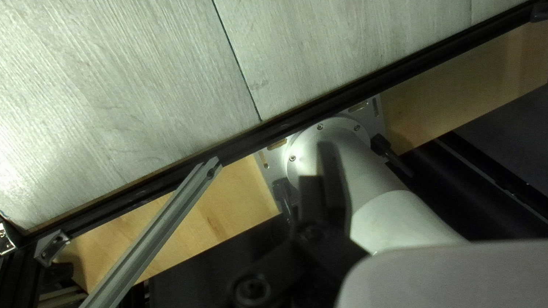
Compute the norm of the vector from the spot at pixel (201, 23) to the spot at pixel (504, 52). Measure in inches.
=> 16.9 in.
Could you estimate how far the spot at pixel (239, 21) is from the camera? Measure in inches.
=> 16.5 in.
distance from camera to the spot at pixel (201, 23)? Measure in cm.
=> 41.0 cm.
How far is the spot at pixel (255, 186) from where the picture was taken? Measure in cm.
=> 54.3 cm.
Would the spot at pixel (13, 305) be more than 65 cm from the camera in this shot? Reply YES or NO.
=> NO.
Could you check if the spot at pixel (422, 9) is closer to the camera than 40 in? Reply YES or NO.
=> YES.
